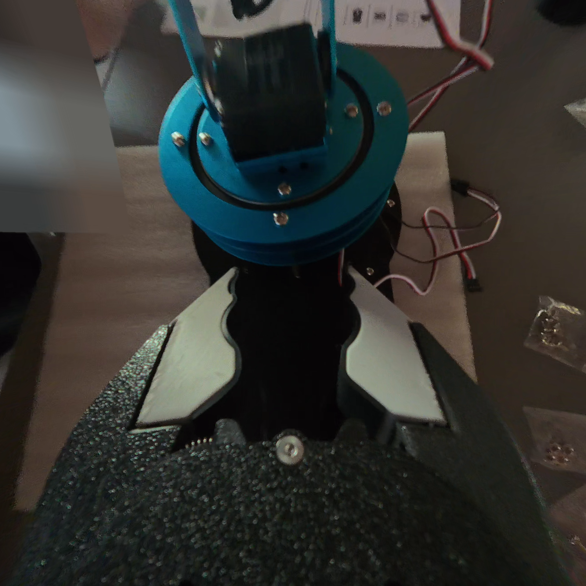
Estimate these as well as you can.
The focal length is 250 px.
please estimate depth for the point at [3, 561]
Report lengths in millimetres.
162 millimetres
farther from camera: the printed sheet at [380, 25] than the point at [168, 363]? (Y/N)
Y
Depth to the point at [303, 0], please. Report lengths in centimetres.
24.3 centimetres
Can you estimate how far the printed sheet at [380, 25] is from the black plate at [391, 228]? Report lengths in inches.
8.2 inches
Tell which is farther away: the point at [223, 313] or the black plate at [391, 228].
the black plate at [391, 228]
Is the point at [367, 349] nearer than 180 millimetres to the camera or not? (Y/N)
Y
